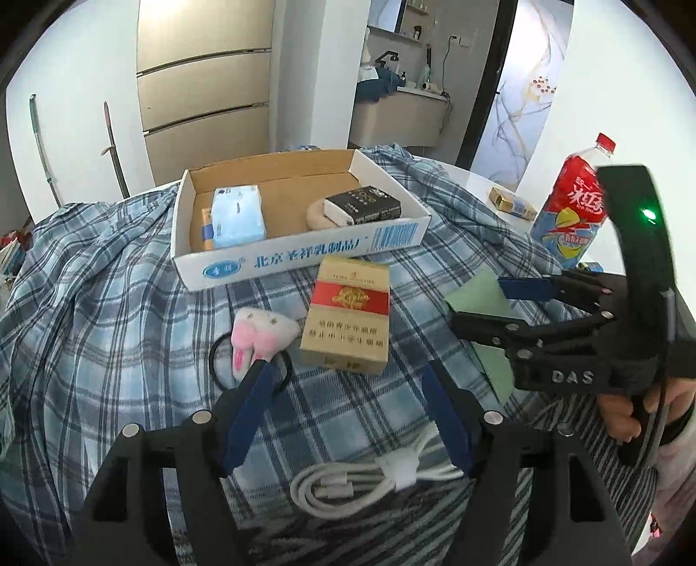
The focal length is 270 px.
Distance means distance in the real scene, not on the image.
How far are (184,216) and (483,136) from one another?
2.077m

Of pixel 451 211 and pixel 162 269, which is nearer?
pixel 162 269

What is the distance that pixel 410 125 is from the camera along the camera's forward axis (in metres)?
1.431

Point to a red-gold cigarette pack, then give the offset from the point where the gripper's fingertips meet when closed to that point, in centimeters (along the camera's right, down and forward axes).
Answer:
[348,314], offset (0.0, -2.1, 5.1)

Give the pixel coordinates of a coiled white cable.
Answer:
(373, 474)

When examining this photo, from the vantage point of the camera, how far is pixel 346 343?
16.7cm

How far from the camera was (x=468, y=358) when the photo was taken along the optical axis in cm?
19.5

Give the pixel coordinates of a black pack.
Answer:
[363, 204]

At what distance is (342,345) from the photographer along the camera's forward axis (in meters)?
0.165

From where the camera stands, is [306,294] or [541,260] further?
[541,260]

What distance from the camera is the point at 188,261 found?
0.574 ft

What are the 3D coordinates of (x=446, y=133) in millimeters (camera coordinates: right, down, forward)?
(784, -1271, 1743)

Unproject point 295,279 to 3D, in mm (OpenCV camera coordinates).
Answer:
(-46, -12, 228)

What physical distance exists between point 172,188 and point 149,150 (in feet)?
2.476

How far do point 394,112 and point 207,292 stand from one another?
156.5cm

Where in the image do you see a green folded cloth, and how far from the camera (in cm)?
(478, 300), 18.9 cm

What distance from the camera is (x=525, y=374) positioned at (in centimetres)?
10.5

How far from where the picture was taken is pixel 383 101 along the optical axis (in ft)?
3.899

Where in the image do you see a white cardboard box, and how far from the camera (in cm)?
(300, 257), 22.4 cm

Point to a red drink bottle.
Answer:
(573, 204)

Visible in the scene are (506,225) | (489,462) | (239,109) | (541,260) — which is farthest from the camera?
(239,109)

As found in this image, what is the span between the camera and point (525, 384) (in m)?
0.106

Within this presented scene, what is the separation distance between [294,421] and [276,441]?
1.8 cm
